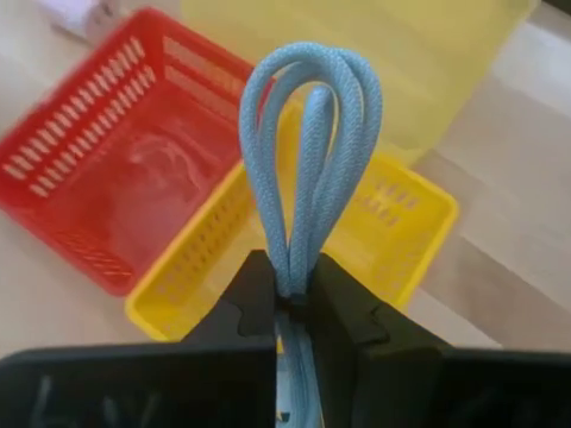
What's the z-distance of the point at (158, 115) from the camera? Answer in cm. A rough figure will do.
=> about 28 cm
From this vantage point, how far off is the point at (407, 332)? Answer in cm. A rough figure will do.
=> about 7 cm
How far from the point at (478, 235) is the point at (350, 174)? Answer in cm. A rough figure will do.
=> about 23 cm
